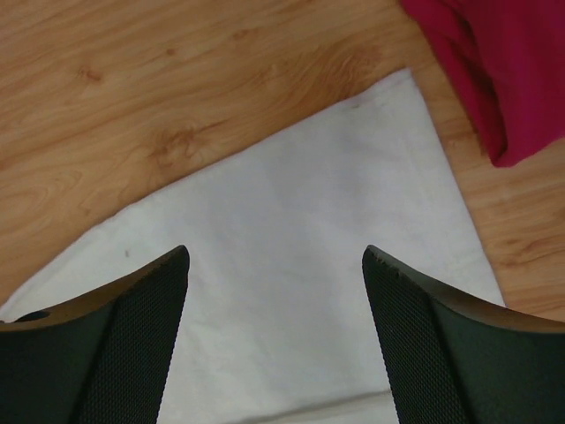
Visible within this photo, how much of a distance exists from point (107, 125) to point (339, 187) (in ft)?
0.515

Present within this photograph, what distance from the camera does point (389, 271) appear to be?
11.7 cm

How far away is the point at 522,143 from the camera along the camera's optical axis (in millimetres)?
161

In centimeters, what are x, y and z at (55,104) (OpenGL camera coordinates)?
(-14.9, 7.0, -22.5)

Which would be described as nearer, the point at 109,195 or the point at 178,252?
the point at 178,252

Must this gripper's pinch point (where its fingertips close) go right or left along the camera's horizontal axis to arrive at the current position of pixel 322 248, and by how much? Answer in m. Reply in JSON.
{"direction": "right", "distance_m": 0.030}

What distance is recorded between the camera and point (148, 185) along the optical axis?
0.762ft

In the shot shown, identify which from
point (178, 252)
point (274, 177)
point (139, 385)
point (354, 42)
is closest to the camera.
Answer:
point (139, 385)

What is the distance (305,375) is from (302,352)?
0.069 feet

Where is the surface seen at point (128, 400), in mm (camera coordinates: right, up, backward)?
(-40, -51, -90)

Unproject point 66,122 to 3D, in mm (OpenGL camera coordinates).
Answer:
(-142, 59, -227)

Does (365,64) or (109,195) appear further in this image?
(109,195)

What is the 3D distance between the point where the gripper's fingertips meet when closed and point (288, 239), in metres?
0.080

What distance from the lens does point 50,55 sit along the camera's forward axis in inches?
8.50

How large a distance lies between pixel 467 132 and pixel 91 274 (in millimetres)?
275

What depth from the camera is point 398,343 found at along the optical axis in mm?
109

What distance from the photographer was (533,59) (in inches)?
5.60

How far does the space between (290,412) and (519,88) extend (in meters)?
0.264

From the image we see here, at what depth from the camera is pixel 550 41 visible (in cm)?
14.0

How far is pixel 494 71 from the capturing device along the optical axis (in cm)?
14.8

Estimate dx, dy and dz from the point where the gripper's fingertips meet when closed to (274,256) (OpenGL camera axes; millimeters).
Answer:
(-2, -11, -85)

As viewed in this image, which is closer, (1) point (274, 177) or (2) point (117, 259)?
(1) point (274, 177)

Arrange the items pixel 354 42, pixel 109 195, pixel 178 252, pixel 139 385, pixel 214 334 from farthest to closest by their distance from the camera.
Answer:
pixel 214 334 > pixel 109 195 > pixel 354 42 > pixel 178 252 > pixel 139 385

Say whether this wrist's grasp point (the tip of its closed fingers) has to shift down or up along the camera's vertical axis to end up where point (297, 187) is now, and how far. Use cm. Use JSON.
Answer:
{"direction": "up", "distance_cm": 3.5}

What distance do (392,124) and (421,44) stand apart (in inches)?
1.77

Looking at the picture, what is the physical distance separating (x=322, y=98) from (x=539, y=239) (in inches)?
6.24

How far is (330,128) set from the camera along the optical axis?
0.672ft
